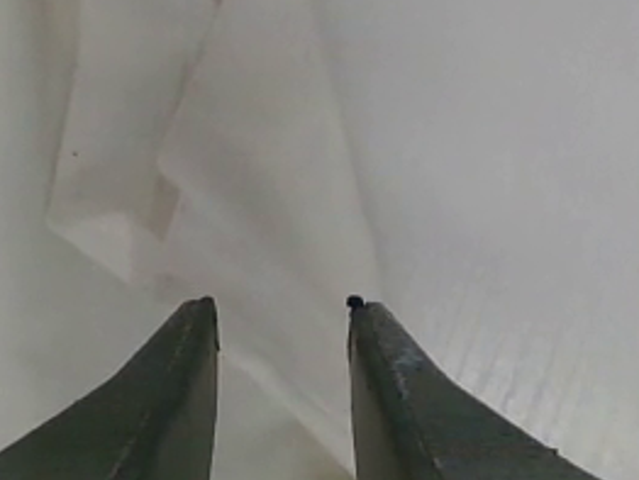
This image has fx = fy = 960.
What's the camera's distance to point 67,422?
9.6 centimeters.
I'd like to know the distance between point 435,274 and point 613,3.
6.8 centimeters.
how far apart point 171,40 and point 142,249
4.3 centimeters.
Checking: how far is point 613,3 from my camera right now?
20.0 centimeters.
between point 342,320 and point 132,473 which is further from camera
Point 342,320.
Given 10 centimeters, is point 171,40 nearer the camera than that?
No.
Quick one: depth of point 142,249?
19.2 centimeters.
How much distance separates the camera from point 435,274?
19.8 centimeters.
